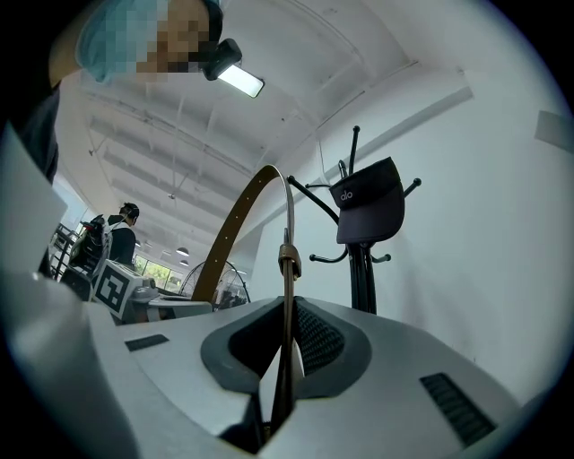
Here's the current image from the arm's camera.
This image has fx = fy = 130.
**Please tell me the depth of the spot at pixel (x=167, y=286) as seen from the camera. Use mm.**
4268

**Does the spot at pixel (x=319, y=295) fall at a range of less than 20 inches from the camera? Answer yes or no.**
No

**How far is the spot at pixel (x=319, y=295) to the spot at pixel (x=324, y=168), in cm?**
96.3

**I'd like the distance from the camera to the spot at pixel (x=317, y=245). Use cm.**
85.9

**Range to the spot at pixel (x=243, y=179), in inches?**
119.2

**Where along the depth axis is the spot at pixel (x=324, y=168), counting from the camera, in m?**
1.070

